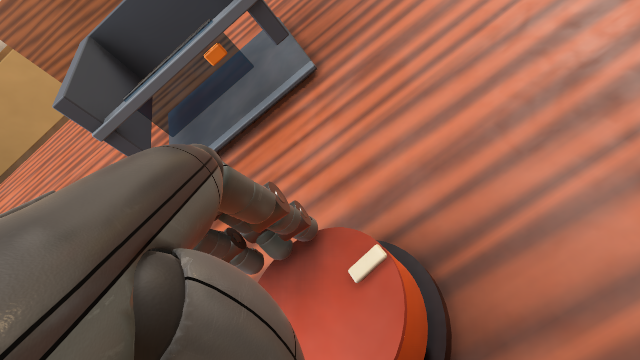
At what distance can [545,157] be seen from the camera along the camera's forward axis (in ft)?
0.770

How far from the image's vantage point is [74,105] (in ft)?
1.241

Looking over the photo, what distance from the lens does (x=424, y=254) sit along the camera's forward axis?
245 millimetres

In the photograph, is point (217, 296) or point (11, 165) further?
point (11, 165)

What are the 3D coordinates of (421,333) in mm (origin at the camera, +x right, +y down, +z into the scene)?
(50, 76, 195)

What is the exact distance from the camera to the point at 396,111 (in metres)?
0.330

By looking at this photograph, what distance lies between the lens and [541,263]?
205 millimetres

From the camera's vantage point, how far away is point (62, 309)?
0.203 ft

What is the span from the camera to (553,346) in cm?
18.3

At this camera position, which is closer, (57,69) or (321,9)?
(321,9)

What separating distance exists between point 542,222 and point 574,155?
46mm

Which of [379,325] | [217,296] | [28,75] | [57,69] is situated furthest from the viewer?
[28,75]

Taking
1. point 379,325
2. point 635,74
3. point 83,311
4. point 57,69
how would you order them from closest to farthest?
point 83,311, point 379,325, point 635,74, point 57,69

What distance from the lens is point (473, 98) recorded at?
29.1 centimetres

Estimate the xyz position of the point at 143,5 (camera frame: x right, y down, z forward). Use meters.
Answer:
(-0.222, -0.220, 0.496)

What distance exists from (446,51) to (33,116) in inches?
164.27

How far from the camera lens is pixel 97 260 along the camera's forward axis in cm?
7.2

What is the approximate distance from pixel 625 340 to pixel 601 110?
13.0cm

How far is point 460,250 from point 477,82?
0.137 metres

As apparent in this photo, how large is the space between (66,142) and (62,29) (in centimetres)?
80.9

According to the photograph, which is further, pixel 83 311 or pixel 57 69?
pixel 57 69

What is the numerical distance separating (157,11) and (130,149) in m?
0.201

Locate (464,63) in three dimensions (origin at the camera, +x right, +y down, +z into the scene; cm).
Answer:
(11.6, -9.3, 31.6)
